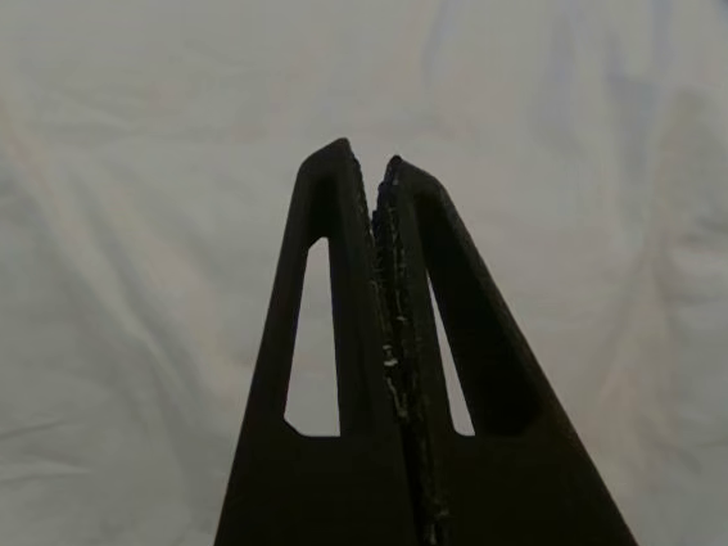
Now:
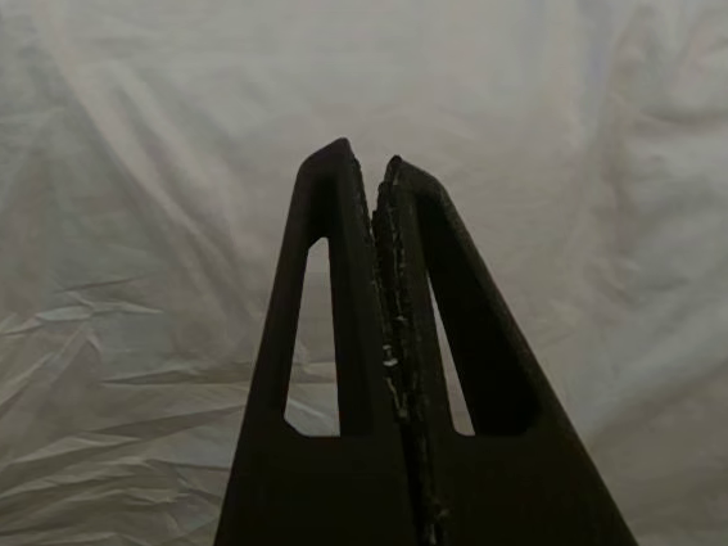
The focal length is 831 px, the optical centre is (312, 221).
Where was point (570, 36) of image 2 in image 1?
[608, 131]
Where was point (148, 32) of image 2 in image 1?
[111, 115]
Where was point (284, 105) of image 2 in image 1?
[269, 207]
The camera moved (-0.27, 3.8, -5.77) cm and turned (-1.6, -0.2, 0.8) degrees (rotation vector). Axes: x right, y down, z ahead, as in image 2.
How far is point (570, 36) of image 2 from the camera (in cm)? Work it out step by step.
Match in image 1: (608, 131)
Lens distortion: small
With the camera's turn undone = (608, 131) rotated by (1.6, 0.2, -0.8) degrees = (611, 103)
Parallax in y = 103 − 36 = 67 px
Pixels from centre = 103 − 221 = -118 px
Depth = (focal length × move down − pixels from centre × move ahead) / parallax = (831 × 3.8 − (-118) × (-5.77)) / 67 = (3157.8 − 680.86) / 67 = 2476.94 / 67 = 37.0 cm
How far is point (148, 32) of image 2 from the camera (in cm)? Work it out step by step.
Match in image 1: (111, 115)
Lens distortion: small
With the camera's turn undone = (111, 115) rotated by (1.6, 0.2, -0.8) degrees = (112, 94)
Parallax in y = 94 − 32 = 62 px
Pixels from centre = 94 − 221 = -127 px
Depth = (focal length × move down − pixels from centre × move ahead) / parallax = (831 × 3.8 − (-127) × (-5.77)) / 62 = (3157.8 − 732.79) / 62 = 2425.01 / 62 = 39.1 cm
